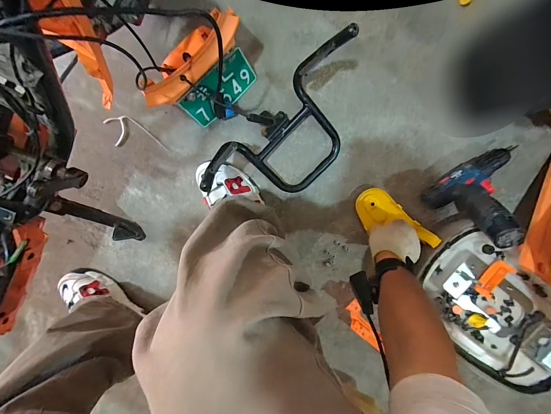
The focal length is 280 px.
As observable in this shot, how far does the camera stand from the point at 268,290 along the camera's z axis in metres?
0.202

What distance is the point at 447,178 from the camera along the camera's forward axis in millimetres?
586

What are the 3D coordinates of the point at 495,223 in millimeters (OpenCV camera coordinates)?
(370, 28, 472)

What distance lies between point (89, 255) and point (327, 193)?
1.896ft

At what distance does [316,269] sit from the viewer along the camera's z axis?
2.152 ft

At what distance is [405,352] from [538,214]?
1.535ft

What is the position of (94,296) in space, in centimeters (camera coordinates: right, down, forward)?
(-38.9, 19.3, 60.4)

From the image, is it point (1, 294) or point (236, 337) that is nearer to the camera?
point (236, 337)

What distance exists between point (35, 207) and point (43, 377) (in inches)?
10.16

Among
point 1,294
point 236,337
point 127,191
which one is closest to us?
point 236,337

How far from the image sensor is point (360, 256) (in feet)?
2.124

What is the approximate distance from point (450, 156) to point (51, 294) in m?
0.979

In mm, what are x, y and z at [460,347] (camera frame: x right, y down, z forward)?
(384, 291, 582)

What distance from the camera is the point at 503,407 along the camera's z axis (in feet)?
2.257

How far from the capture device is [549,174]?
58.3 cm

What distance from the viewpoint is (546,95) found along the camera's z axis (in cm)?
40.0

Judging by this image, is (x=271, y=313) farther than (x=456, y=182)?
No

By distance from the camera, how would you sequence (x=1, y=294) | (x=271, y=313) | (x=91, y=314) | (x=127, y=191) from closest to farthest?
(x=271, y=313) → (x=1, y=294) → (x=91, y=314) → (x=127, y=191)

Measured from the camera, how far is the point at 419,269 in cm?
55.6

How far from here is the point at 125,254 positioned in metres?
0.668

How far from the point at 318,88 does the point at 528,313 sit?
64.9 centimetres

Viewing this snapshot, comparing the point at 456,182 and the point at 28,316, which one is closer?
the point at 456,182

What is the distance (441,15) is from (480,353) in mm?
714
